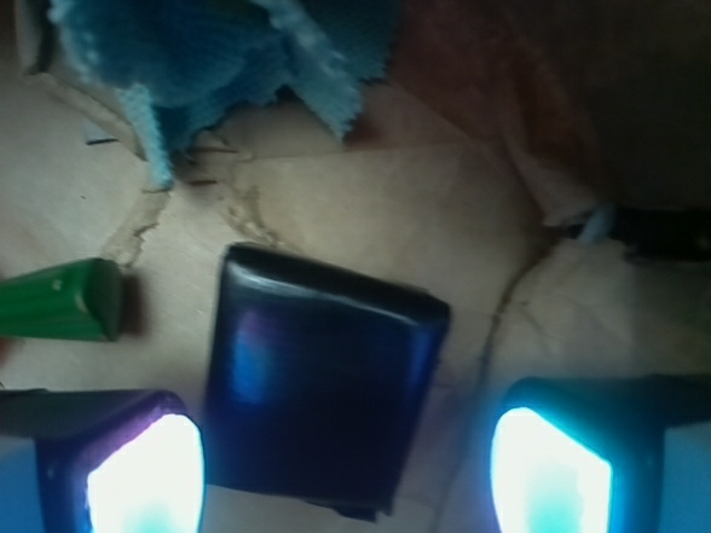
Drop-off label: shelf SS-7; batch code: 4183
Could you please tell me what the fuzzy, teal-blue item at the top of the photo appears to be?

It appears to be a crumpled piece of soft, textured cloth.

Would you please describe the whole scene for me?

A dark, glossy, boxy object lies on a worn, creased tan surface between two brightly glowing gripper fingers. A green object is at the left edge, and crumpled blue fabric lies at the top. The upper right is in deep shadow.

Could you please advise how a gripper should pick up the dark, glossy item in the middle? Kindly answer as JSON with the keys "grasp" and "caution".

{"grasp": "Close the jaws gently on two opposite sides, then lift straight up", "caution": "The surface looks shiny and may be slippery, so check the hold before moving"}

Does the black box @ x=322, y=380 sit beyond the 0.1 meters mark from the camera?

Nope.

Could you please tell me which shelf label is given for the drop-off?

Shelf SS-7

